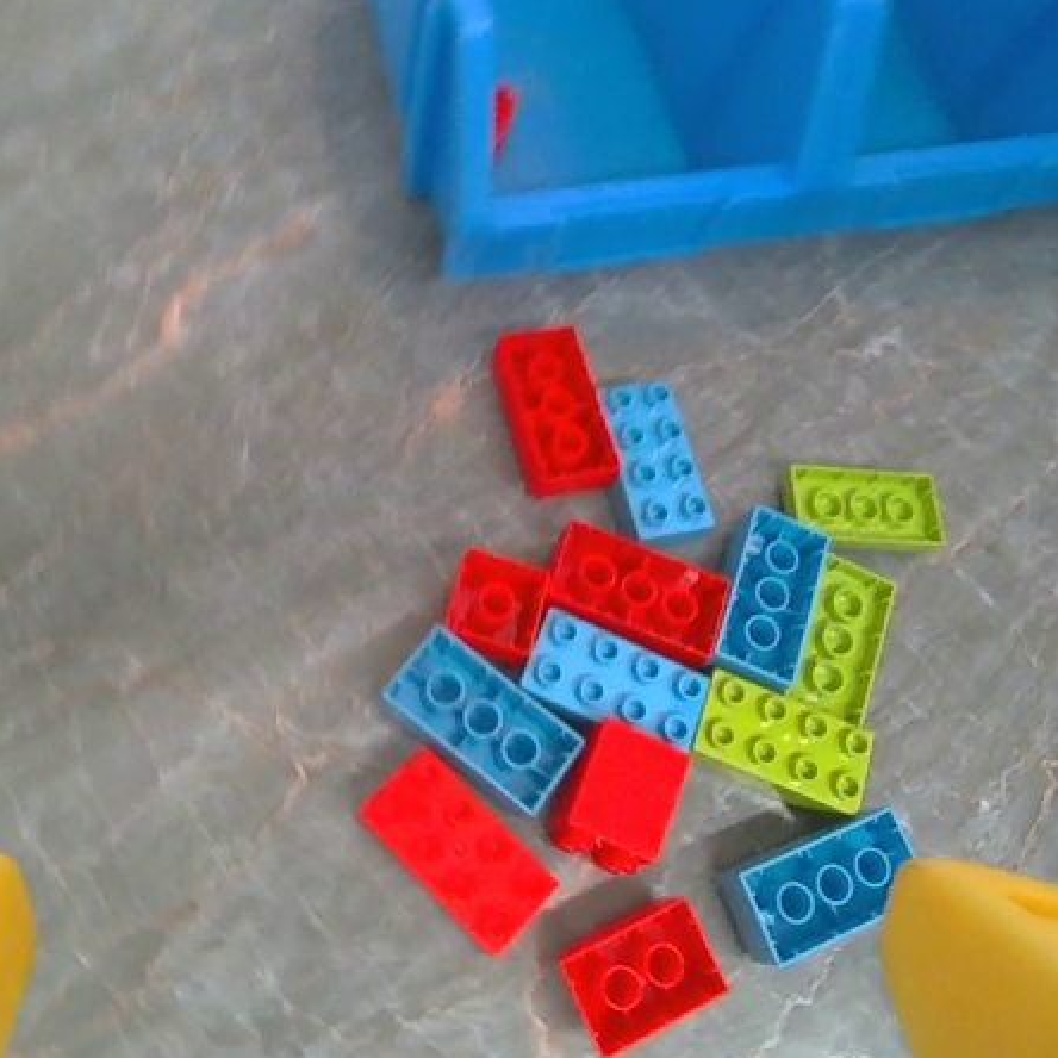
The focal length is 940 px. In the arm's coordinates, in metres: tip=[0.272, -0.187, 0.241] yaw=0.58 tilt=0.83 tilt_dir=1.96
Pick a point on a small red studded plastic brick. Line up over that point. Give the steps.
Small red studded plastic brick: pixel (432, 820)
Going straight down, the gripper lands at: (323, 907)
Error right in the image ≈ 0.033 m
Error up in the image ≈ 0.026 m
Image right, in the arm's axes = (cos(yaw), sin(yaw)) = (cos(0.58), sin(0.58)) = (0.836, 0.548)
Image up, in the arm's axes = (-sin(yaw), cos(yaw)) = (-0.548, 0.836)
Move = error right × image right + error up × image up = 0.033 × (0.836, 0.548) + 0.026 × (-0.548, 0.836) = (0.013, 0.040) m
New position = tip + move = (0.272, -0.187) + (0.013, 0.040) = (0.285, -0.147) m
Length of the move = √(0.013² + 0.040²) = 0.042 m
Already lined up (within 0.02 m)? 0.042 ≥ 0.02, so no
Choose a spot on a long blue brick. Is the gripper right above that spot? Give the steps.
Long blue brick: pixel (775, 554)
Going straight down, the gripper lands at: (323, 907)
Error right in the image ≈ 0.166 m
Error up in the image ≈ 0.128 m
Image right, in the arm's axes = (cos(yaw), sin(yaw)) = (cos(0.58), sin(0.58)) = (0.836, 0.548)
Image up, in the arm's axes = (-sin(yaw), cos(yaw)) = (-0.548, 0.836)
Move = error right × image right + error up × image up = 0.166 × (0.836, 0.548) + 0.128 × (-0.548, 0.836) = (0.069, 0.198) m
New position = tip + move = (0.272, -0.187) + (0.069, 0.198) = (0.341, 0.011) m
Length of the move = √(0.069² + 0.198²) = 0.210 m
Lined up (within 0.02 m)? 0.210 ≥ 0.02, so no
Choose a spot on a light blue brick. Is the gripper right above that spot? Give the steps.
Light blue brick: pixel (446, 694)
Going straight down, the gripper lands at: (323, 907)
Error right in the image ≈ 0.038 m
Error up in the image ≈ 0.069 m
Image right, in the arm's axes = (cos(yaw), sin(yaw)) = (cos(0.58), sin(0.58)) = (0.836, 0.548)
Image up, in the arm's axes = (-sin(yaw), cos(yaw)) = (-0.548, 0.836)
Move = error right × image right + error up × image up = 0.038 × (0.836, 0.548) + 0.069 × (-0.548, 0.836) = (-0.006, 0.079) m
New position = tip + move = (0.272, -0.187) + (-0.006, 0.079) = (0.266, -0.108) m
Length of the move = √((-0.006)² + 0.079²) = 0.079 m
Lined up (within 0.02 m)? 0.079 ≥ 0.02, so no
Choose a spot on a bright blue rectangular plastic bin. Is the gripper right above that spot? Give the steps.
Bright blue rectangular plastic bin: pixel (696, 113)
Going straight down, the gripper lands at: (323, 907)
Error right in the image ≈ 0.153 m
Error up in the image ≈ 0.337 m
Image right, in the arm's axes = (cos(yaw), sin(yaw)) = (cos(0.58), sin(0.58)) = (0.836, 0.548)
Image up, in the arm's axes = (-sin(yaw), cos(yaw)) = (-0.548, 0.836)
Move = error right × image right + error up × image up = 0.153 × (0.836, 0.548) + 0.337 × (-0.548, 0.836) = (-0.057, 0.366) m
New position = tip + move = (0.272, -0.187) + (-0.057, 0.366) = (0.215, 0.179) m
Length of the move = √((-0.057)² + 0.366²) = 0.370 m
Lined up (within 0.02 m)? 0.370 ≥ 0.02, so no
